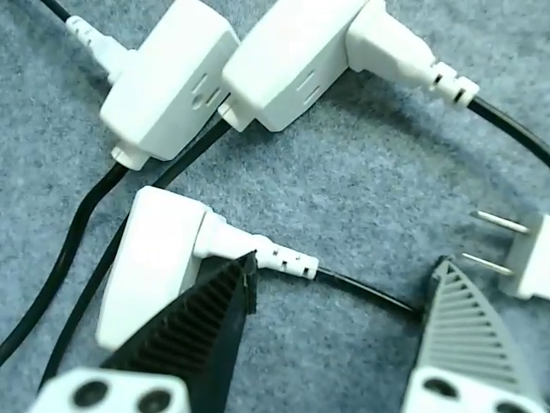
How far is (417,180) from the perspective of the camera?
0.478 ft

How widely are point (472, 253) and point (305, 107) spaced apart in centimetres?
8.1

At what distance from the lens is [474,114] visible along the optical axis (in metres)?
0.142

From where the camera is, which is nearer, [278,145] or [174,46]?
[174,46]

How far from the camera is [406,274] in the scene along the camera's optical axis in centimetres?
14.6

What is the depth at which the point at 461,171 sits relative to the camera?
0.143 metres

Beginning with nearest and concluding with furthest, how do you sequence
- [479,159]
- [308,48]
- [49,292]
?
[308,48], [479,159], [49,292]

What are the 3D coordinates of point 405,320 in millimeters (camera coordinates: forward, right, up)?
(145, 48, -42)

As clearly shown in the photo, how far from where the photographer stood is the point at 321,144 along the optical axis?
0.153 metres

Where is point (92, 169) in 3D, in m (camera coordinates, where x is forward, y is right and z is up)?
(0.171, -0.080, 0.017)

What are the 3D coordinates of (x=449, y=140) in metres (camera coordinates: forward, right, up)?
(0.143, 0.064, 0.025)

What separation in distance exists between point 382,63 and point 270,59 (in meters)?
0.039

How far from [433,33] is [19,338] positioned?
210 millimetres

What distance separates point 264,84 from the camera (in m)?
0.124

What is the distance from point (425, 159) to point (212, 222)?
8.2 centimetres

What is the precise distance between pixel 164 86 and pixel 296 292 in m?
0.090

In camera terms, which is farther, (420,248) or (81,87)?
(81,87)

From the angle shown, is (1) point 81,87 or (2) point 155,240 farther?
(1) point 81,87

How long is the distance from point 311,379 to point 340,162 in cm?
8.5

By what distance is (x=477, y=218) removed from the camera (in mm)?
139

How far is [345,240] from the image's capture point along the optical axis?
15.1 centimetres

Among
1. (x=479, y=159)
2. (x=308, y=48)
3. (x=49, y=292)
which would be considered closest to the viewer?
(x=308, y=48)

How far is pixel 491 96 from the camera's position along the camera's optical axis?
0.141 m
